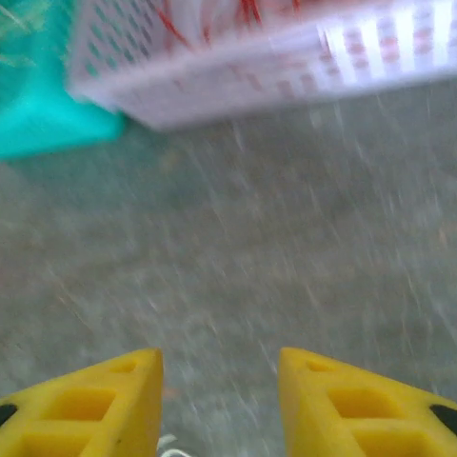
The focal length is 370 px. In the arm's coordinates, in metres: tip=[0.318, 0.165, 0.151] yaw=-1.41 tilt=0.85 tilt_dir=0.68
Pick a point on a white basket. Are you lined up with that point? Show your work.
White basket: pixel (327, 51)
Where the gripper would land if it went straight down: (340, 342)
Gap right in the picture: about 0.018 m, after correcting for the viewing angle (in raw pixels, the point is left of the landing spot)
Gap up in the picture: about 0.141 m
Picture right, in the arm's axes = (cos(yaw), sin(yaw)) = (cos(-1.41), sin(-1.41)) = (0.160, -0.987)
Picture up, in the arm's axes = (-sin(yaw), cos(yaw)) = (0.987, 0.160)
Move = gap right * picture right + gap up * picture up = 0.018 * (0.160, -0.987) + 0.141 * (0.987, 0.160) = (0.142, 0.005) m
Goal = tip + move = (0.318, 0.165) + (0.142, 0.005) = (0.460, 0.170) m
Length of the move = sqrt(0.142^2 + 0.005^2) = 0.142 m
Lined up (within 0.02 m)? 0.142 >= 0.02, so no
